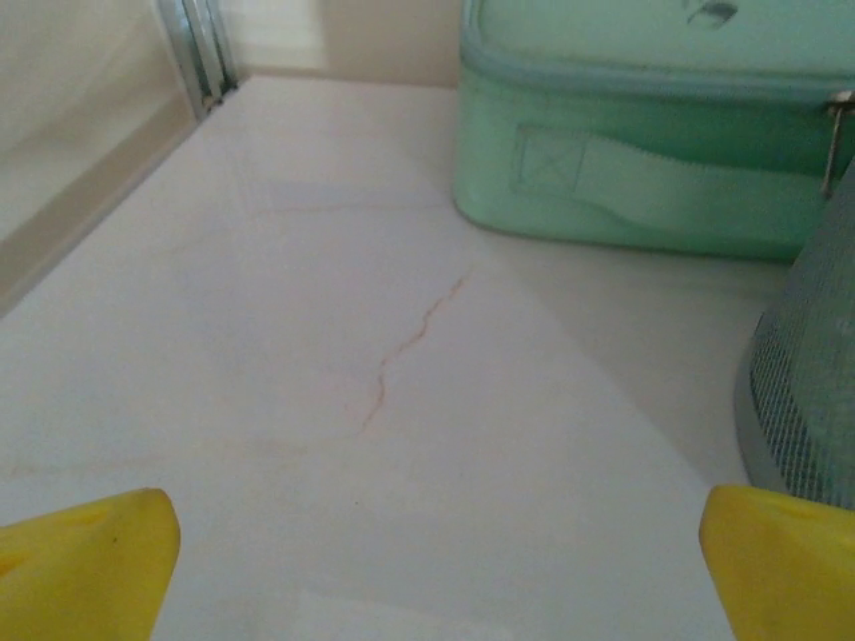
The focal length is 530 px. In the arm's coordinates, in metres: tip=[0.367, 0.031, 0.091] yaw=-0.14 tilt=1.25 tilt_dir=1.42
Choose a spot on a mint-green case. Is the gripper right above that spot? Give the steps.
Mint-green case: at (641, 80)
Spot straight below the gripper: below the picture
Error right in the picture: about 0.083 m
Error up in the picture: about 0.172 m
Picture right, in the arm's axes = (cos(yaw), sin(yaw)) = (cos(-0.14), sin(-0.14)) = (0.990, -0.140)
Picture up, in the arm's axes = (-sin(yaw), cos(yaw)) = (0.140, 0.990)
Move = error right * picture right + error up * picture up = 0.083 * (0.990, -0.140) + 0.172 * (0.140, 0.990) = (0.106, 0.159) m
Goal = tip + move = (0.367, 0.031) + (0.106, 0.159) = (0.473, 0.190) m
Length of the move = sqrt(0.106^2 + 0.159^2) = 0.191 m
Lined up (within 0.02 m)? 0.191 >= 0.02, so no
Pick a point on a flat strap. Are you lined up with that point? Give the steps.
Flat strap: at (641, 180)
Spot straight below the gripper: below the picture
Error right in the picture: about 0.091 m
Error up in the picture: about 0.162 m
Picture right, in the arm's axes = (cos(yaw), sin(yaw)) = (cos(-0.14), sin(-0.14)) = (0.990, -0.140)
Picture up, in the arm's axes = (-sin(yaw), cos(yaw)) = (0.140, 0.990)
Move = error right * picture right + error up * picture up = 0.091 * (0.990, -0.140) + 0.162 * (0.140, 0.990) = (0.113, 0.148) m
Goal = tip + move = (0.367, 0.031) + (0.113, 0.148) = (0.480, 0.179) m
Length of the move = sqrt(0.113^2 + 0.148^2) = 0.186 m
Lined up (within 0.02 m)? 0.186 >= 0.02, so no
